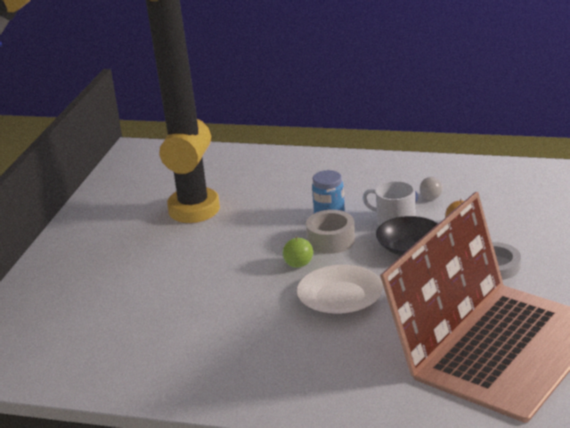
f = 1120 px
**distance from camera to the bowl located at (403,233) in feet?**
8.0

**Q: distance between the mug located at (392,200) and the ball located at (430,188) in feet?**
0.5

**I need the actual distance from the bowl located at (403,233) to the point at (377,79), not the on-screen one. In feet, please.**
7.9

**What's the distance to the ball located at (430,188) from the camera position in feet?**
8.3

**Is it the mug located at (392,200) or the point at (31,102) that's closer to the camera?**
mug located at (392,200)

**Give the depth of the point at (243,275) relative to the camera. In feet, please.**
7.7

